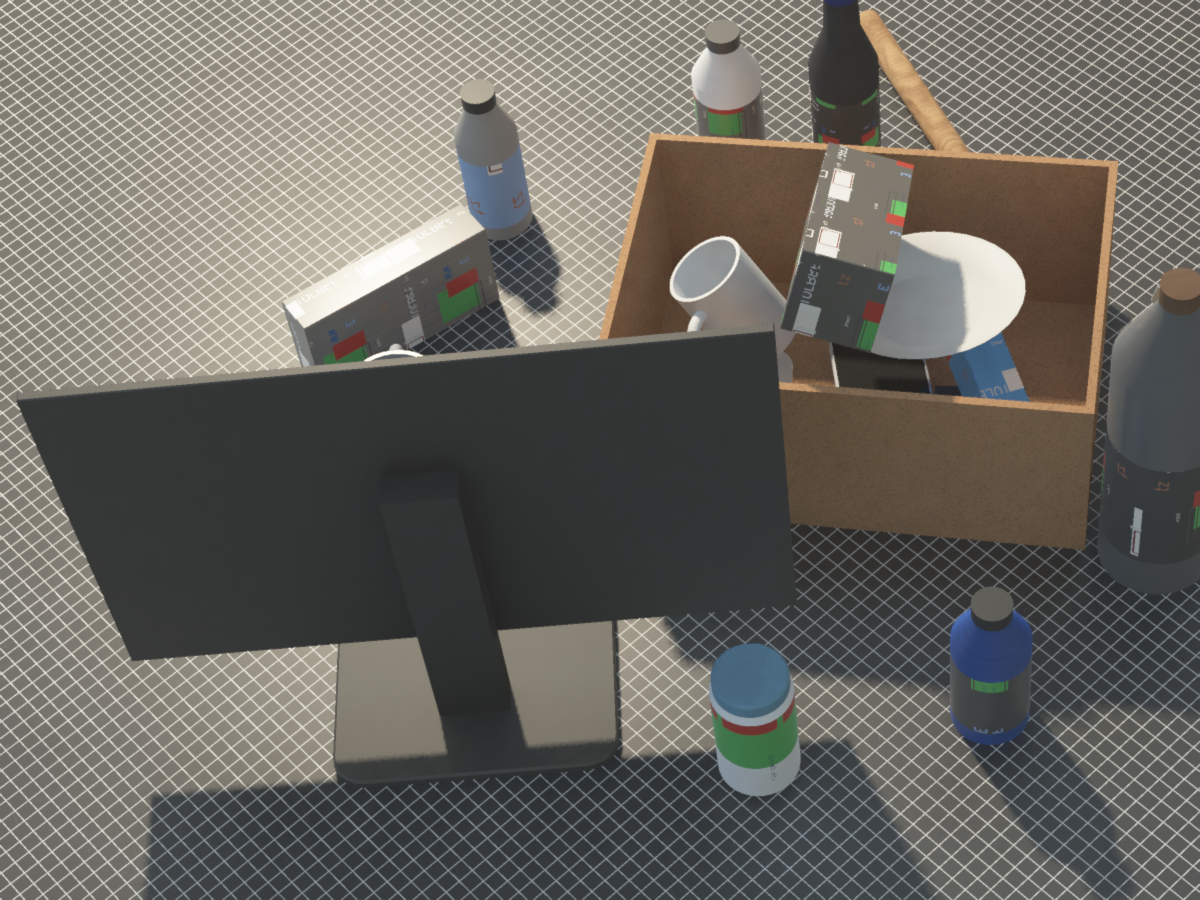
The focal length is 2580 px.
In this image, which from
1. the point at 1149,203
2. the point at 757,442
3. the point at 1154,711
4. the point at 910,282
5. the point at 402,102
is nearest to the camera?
the point at 757,442

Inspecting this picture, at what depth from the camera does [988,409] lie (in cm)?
191.7

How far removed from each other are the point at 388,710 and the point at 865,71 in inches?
26.65

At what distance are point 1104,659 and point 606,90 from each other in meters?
0.77

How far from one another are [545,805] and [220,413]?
41.5cm

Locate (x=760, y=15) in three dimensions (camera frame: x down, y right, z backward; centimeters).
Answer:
(-41.3, 15.3, -245.1)

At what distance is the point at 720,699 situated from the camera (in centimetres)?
183.7

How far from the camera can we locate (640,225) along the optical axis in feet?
6.84

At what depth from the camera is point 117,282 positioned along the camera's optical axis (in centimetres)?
232.3

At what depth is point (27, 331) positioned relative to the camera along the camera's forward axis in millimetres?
2298

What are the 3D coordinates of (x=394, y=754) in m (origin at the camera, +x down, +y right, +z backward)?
(0.232, -0.157, -1.969)

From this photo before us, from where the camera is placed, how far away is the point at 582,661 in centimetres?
200.3

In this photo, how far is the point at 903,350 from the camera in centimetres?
200.5

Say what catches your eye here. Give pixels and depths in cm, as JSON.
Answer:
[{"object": "plate", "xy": [947, 296], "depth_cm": 205.5}]

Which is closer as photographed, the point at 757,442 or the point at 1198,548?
the point at 757,442

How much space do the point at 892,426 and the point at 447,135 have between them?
634 millimetres

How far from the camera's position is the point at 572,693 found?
1.99 metres
